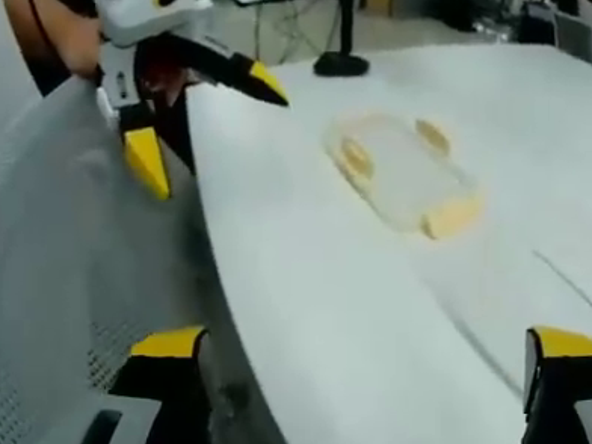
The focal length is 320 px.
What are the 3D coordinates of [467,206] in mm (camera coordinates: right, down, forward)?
(161, -12, 272)

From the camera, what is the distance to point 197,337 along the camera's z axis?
4.08 inches

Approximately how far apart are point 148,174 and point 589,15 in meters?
2.225

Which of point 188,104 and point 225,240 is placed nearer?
point 225,240

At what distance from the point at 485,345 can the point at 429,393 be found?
0.054m

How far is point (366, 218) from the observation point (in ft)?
0.916

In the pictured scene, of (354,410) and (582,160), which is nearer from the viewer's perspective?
(354,410)

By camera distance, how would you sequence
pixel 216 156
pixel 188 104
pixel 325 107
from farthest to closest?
pixel 188 104 > pixel 325 107 > pixel 216 156

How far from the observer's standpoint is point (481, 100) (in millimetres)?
427

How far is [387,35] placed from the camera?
3.179 m

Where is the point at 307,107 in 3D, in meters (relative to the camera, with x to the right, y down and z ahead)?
(0.013, -0.161, 0.435)

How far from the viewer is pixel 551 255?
0.712ft

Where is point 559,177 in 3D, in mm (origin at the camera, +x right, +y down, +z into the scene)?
(310, -45, 284)

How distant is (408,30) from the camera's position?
3.365 metres

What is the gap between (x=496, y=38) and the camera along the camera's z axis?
10.510ft

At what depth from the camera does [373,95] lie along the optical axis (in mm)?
451

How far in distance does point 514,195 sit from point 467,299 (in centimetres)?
14.6

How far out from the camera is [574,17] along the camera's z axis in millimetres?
1046

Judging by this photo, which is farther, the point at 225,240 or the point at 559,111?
the point at 559,111

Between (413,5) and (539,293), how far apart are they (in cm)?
515.5

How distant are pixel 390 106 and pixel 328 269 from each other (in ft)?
0.952

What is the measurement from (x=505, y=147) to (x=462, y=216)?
15.7cm

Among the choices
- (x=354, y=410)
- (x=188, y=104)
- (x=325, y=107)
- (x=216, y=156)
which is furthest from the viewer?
(x=188, y=104)
